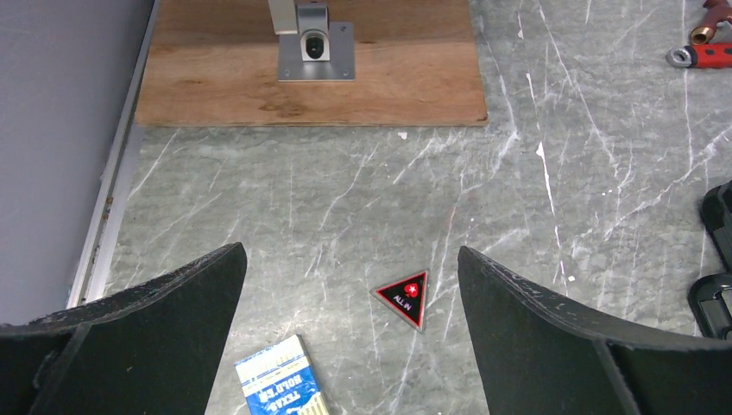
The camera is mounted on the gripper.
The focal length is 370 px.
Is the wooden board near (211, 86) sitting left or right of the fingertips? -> Left, judging by the image.
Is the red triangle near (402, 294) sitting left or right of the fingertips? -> Right, judging by the image.
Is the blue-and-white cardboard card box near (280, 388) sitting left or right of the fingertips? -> Left, judging by the image.
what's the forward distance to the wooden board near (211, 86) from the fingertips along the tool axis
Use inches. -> Estimated 13.3 inches.
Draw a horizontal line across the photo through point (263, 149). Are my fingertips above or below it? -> In the photo, the fingertips are below point (263, 149).
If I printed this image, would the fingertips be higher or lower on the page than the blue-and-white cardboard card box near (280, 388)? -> In the image, the fingertips appear higher than the blue-and-white cardboard card box near (280, 388).
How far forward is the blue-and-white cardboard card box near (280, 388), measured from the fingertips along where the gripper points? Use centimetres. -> Approximately 0.9 centimetres.
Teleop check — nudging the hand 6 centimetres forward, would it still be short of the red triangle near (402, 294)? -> yes
